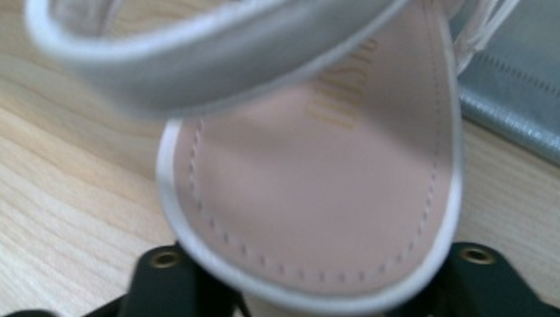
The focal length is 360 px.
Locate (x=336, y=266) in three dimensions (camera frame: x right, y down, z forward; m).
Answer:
(0.011, 0.021, 0.071)

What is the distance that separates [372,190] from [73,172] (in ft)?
0.366

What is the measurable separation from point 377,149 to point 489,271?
3.4 centimetres

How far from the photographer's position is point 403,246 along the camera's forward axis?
73mm

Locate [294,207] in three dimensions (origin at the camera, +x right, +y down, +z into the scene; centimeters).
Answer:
(0.3, 1.1, 7.8)

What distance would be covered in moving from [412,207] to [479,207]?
2.66 inches

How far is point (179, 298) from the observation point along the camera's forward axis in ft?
0.195

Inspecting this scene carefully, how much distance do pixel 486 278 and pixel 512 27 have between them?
12.9cm

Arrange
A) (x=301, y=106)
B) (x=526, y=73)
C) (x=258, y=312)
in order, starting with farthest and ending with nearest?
(x=526, y=73) → (x=258, y=312) → (x=301, y=106)

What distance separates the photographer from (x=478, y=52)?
0.146m

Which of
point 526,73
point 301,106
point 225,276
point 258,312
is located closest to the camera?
point 225,276

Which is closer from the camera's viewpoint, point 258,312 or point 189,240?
point 189,240

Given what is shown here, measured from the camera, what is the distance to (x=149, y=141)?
5.37 inches

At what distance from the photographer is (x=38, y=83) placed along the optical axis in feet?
0.474

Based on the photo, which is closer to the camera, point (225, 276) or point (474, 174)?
point (225, 276)

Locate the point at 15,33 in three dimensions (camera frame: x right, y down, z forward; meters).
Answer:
(-0.114, -0.054, 0.152)

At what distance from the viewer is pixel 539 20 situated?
15.3 cm

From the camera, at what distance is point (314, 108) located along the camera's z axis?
0.091 metres

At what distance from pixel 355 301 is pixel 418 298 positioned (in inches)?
0.66

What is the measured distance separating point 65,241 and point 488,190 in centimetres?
15.3

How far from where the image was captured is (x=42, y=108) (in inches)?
5.54

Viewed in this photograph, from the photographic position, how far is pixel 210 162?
80 mm

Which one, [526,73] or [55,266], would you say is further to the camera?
[526,73]
